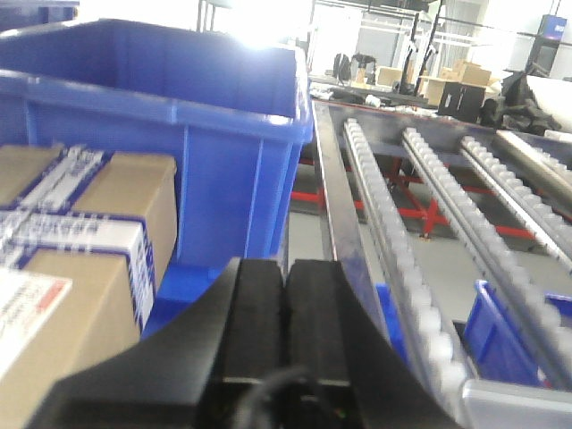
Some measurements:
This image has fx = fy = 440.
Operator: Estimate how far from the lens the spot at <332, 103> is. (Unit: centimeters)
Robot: approx. 103 centimeters
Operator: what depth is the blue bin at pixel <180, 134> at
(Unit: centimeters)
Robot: approx. 37 centimeters
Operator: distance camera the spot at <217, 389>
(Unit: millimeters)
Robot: approx. 72 millimeters
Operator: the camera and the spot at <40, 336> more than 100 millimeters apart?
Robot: yes
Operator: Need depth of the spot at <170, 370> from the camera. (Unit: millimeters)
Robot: approx. 68 millimeters
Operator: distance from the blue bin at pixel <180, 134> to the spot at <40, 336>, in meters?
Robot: approx. 0.20 meters
